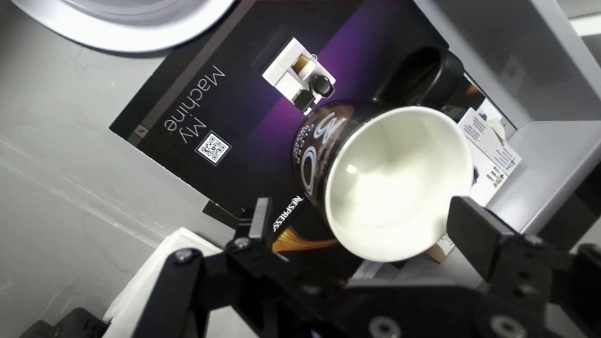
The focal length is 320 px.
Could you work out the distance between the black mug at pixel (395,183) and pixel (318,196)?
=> Estimated: 9.6cm.
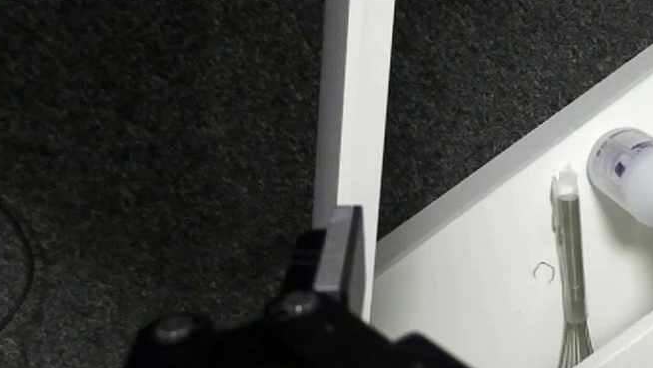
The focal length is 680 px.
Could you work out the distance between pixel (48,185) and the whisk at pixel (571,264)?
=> Estimated: 69.0cm.
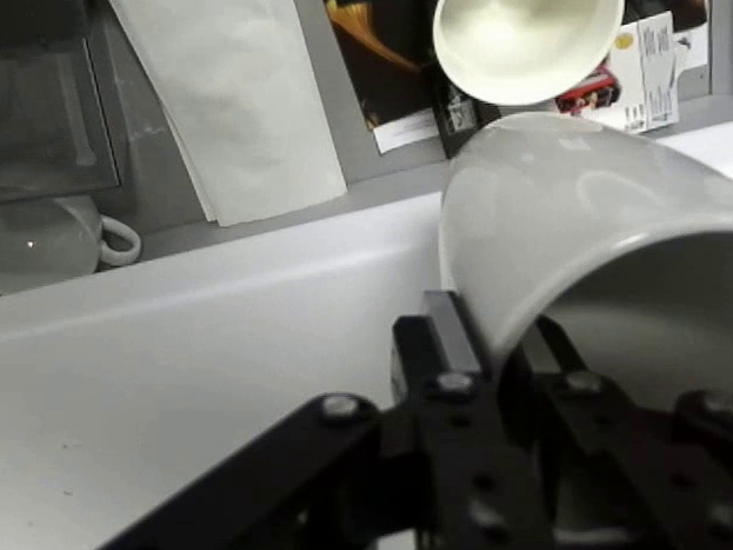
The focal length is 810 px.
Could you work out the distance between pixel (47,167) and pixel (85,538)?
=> Estimated: 21.7cm.
